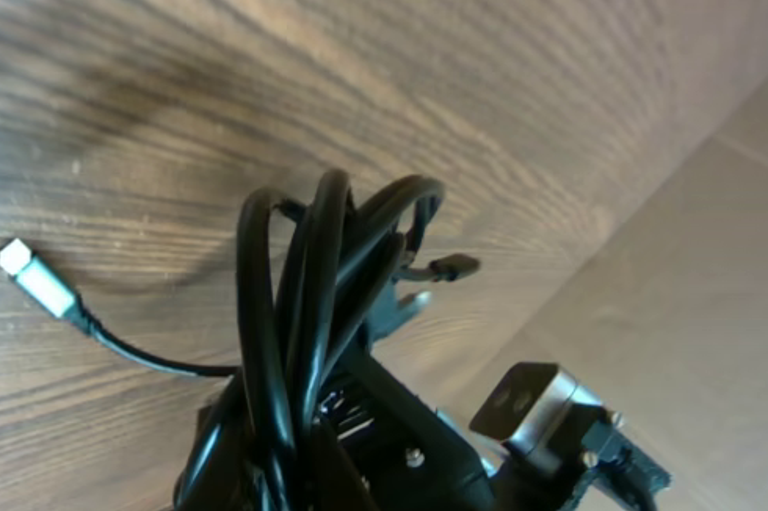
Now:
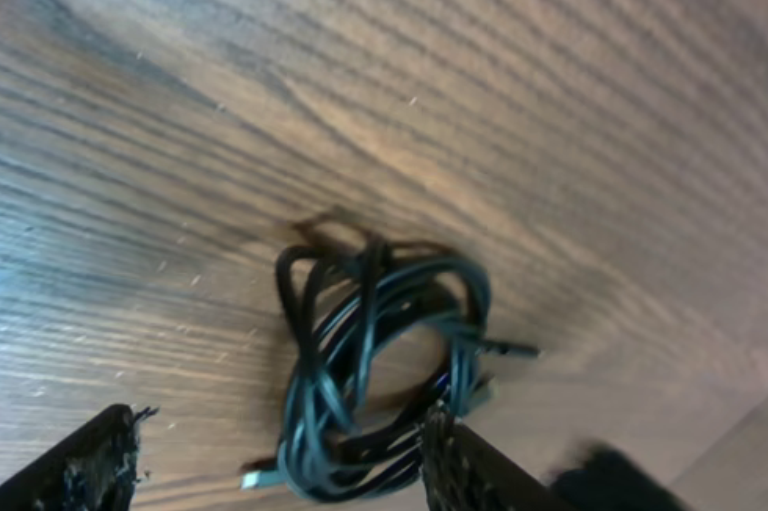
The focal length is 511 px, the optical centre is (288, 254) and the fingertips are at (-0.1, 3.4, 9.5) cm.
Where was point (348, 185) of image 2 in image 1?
[232, 57]
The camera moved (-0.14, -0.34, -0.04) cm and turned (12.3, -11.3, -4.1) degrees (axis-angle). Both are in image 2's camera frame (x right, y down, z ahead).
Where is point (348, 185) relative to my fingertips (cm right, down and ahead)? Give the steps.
Match in image 1: (232, 57)
Lens distortion: small
Without the rotation = (232, 57) rotated by (-12.3, 11.3, 4.1) degrees = (343, 175)
Disparity in y = 175 - 185 = -10 px
Pixels from centre = 175 - 254 = -79 px
Depth = (focal length · move down - pixels from centre · move ahead) / disparity = (511 · (-0.34) - (-79) · (-0.04)) / (-10) = (-173.74 - 3.16) / (-10) = -176.9 / (-10) = 17.7 cm
Right of the camera = (x - centre x) · depth / focal length = (348 - 288) · 17.7 / 511 = 2.1 cm
Down from the camera = (y - centre y) · depth / focal length = (185 - 254) · 17.7 / 511 = -2.4 cm
From the fingertips = (right, down, depth) - fingertips = (2.1, -2.4, 17.7) - (-0.1, 3.4, 9.5) = (2.2, -5.8, 8.2) cm
Would closing now pinch that exact spot? no
